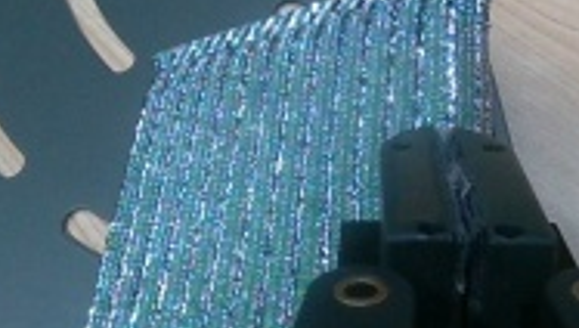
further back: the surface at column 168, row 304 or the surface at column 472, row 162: The surface at column 168, row 304.
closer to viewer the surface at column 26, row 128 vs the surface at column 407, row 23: The surface at column 407, row 23.
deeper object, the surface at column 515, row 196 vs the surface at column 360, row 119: The surface at column 360, row 119.
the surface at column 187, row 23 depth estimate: 202 millimeters.
